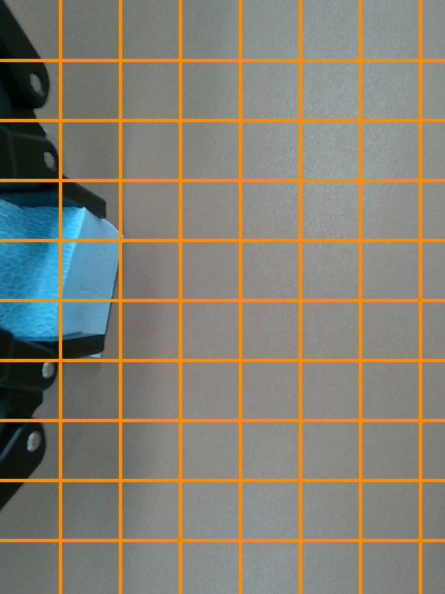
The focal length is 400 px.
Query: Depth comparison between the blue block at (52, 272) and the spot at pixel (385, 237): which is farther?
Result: spot at pixel (385, 237)
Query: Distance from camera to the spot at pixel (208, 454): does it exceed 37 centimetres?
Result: No
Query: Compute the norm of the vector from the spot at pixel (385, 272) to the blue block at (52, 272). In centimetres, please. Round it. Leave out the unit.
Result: 15
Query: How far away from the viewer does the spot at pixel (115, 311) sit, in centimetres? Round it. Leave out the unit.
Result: 20
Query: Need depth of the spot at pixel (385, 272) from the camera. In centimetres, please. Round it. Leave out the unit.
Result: 20
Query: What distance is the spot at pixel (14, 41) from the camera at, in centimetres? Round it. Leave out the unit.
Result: 10
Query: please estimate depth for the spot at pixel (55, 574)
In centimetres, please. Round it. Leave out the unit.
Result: 20
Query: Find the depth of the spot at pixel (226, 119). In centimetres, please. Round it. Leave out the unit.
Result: 20
